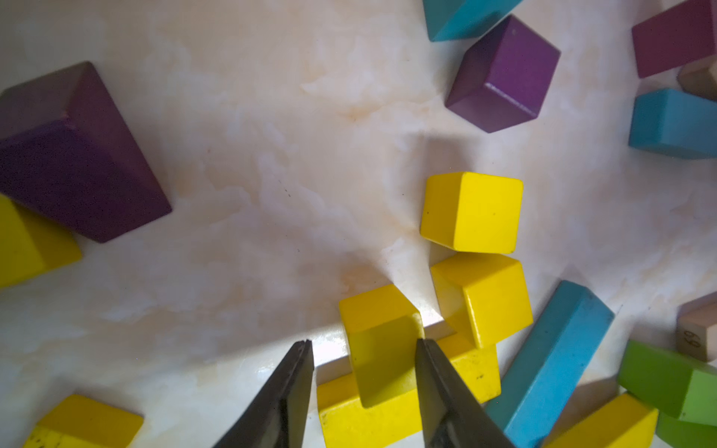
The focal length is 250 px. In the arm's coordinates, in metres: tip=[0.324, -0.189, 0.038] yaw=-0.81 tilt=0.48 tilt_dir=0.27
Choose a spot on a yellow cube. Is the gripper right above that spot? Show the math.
Yellow cube: pixel (479, 282)
Where the gripper would land: (361, 355)
Error right in the picture ≈ 0.050 m
Error up in the picture ≈ 0.022 m
Picture right, in the arm's axes = (cos(yaw), sin(yaw)) = (cos(-0.81), sin(-0.81)) = (0.689, -0.724)
Picture up, in the arm's axes = (-sin(yaw), cos(yaw)) = (0.724, 0.689)
Move = error right · picture right + error up · picture up = 0.050 · (0.689, -0.724) + 0.022 · (0.724, 0.689) = (0.050, -0.021) m
Target = tip + move = (0.324, -0.189) + (0.050, -0.021) = (0.374, -0.210) m
Length of the move = √(0.050² + (-0.021)²) = 0.054 m
Lined up (within 0.02 m)? 0.054 ≥ 0.02, so no
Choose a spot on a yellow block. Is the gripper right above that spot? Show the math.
Yellow block: pixel (471, 206)
Where the gripper would land: (361, 355)
Error right in the picture ≈ 0.045 m
Error up in the picture ≈ 0.053 m
Picture right, in the arm's axes = (cos(yaw), sin(yaw)) = (cos(-0.81), sin(-0.81)) = (0.689, -0.724)
Picture up, in the arm's axes = (-sin(yaw), cos(yaw)) = (0.724, 0.689)
Move = error right · picture right + error up · picture up = 0.045 · (0.689, -0.724) + 0.053 · (0.724, 0.689) = (0.069, 0.004) m
Target = tip + move = (0.324, -0.189) + (0.069, 0.004) = (0.393, -0.185) m
Length of the move = √(0.069² + 0.004²) = 0.069 m
Lined up (within 0.02 m)? 0.069 ≥ 0.02, so no
